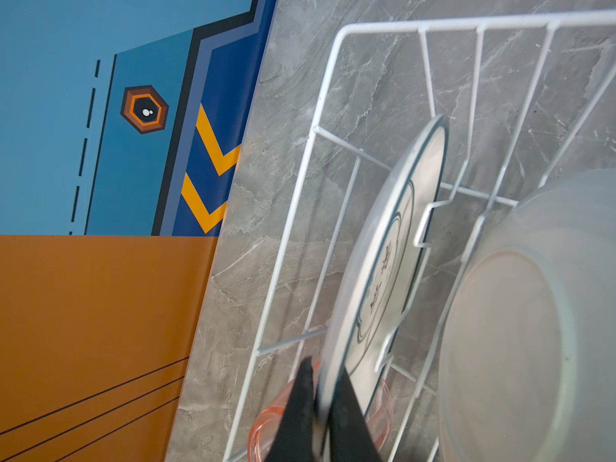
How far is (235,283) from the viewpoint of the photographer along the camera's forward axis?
36.1 cm

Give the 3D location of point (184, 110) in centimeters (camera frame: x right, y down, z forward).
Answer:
(-14.7, -13.5, 31.7)

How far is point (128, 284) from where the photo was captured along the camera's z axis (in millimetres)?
336

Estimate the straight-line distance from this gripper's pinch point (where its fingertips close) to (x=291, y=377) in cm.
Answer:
23.8

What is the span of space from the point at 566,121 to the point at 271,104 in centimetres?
29.0

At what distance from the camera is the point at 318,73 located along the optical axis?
0.962 ft

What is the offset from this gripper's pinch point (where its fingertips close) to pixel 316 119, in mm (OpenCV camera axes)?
(1, -113, 62)

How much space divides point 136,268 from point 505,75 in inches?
16.76

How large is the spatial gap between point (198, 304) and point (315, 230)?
0.841 ft

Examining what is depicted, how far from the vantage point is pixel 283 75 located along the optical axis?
32.1cm

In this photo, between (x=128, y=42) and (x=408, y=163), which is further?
(x=128, y=42)

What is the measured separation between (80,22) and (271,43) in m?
0.191

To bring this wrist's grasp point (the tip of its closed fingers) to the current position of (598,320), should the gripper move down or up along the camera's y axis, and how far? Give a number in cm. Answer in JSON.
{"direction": "up", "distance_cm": 2.4}

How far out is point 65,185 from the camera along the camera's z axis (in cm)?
26.0

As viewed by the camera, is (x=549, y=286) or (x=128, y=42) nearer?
(x=549, y=286)

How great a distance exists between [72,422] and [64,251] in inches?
8.47

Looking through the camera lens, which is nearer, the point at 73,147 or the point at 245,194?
the point at 73,147

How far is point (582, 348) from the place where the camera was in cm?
7.7

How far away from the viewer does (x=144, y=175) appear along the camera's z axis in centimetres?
30.9

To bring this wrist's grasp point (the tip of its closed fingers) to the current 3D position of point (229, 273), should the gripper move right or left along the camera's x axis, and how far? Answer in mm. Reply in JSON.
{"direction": "left", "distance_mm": 113}

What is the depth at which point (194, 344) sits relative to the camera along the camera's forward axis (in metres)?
0.407

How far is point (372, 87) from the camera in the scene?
25.6cm

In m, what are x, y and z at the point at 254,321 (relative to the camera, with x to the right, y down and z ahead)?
(-0.068, 0.109, 0.340)

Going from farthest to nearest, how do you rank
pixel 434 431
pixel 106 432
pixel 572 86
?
pixel 106 432
pixel 434 431
pixel 572 86

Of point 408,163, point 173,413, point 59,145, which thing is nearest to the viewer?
point 408,163

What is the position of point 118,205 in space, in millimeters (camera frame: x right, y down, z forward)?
(-208, -26, 299)

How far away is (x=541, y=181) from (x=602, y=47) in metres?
0.090
